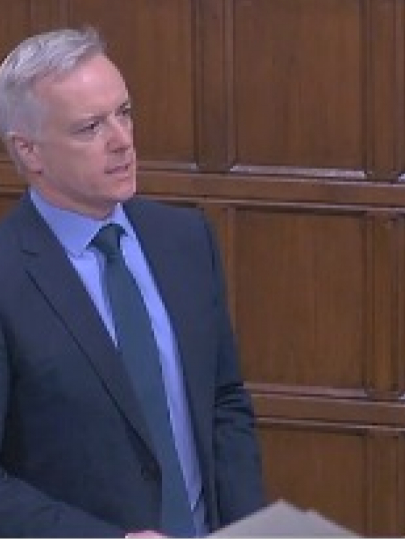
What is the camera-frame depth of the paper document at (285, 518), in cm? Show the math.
Edges: (209, 535), (360, 535)
Physical size across the view ≈ 17.7 cm
Size in the image = 360 - 209 = 151 px
Focal length ≈ 5030 px
Depth = focal length × physical size / size in the image = 5030 × 17.7 / 151 = 589.6 cm
